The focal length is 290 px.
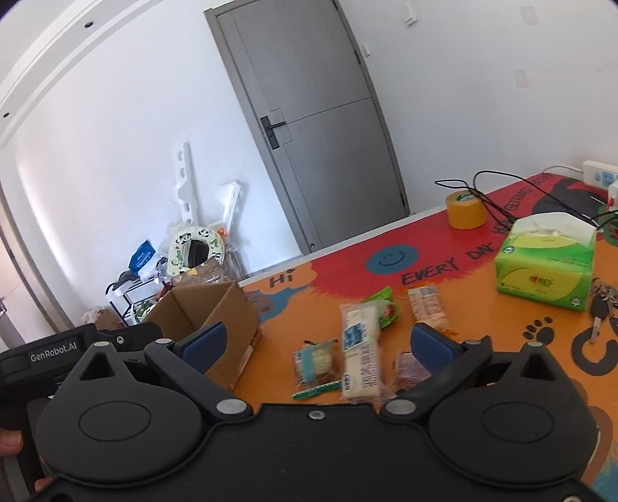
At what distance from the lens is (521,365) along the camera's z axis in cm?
6.6

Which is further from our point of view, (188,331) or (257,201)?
(257,201)

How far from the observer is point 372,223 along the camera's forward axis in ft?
7.038

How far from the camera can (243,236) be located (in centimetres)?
206.0

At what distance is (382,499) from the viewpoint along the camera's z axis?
0.033m

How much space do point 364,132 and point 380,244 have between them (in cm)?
154.6

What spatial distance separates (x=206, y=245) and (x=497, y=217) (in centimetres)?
166.5

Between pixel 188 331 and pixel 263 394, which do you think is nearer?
pixel 263 394

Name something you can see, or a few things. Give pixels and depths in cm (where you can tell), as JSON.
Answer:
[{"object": "open cardboard box", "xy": [232, 309], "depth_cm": 37.5}, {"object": "green tissue box", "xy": [547, 268], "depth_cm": 24.9}, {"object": "yellow tape roll", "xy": [466, 207], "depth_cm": 47.3}, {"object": "orange-pink pack", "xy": [429, 307], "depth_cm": 33.0}, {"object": "power strip", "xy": [601, 176]}, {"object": "long white pack", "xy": [359, 351], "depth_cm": 29.1}]

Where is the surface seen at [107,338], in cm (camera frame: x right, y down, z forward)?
(-13.7, 5.5, 14.7)

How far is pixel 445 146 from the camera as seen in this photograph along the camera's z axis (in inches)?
46.78

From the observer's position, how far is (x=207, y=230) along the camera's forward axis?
5.494 feet

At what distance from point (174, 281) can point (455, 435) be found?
6.495 ft

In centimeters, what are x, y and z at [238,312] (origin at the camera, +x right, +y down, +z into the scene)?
(-10.9, 7.9, 38.4)

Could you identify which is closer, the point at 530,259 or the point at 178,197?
the point at 530,259

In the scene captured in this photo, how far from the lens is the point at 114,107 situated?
1518 mm

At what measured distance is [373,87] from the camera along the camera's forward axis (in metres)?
1.711

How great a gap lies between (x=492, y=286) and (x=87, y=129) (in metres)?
2.545
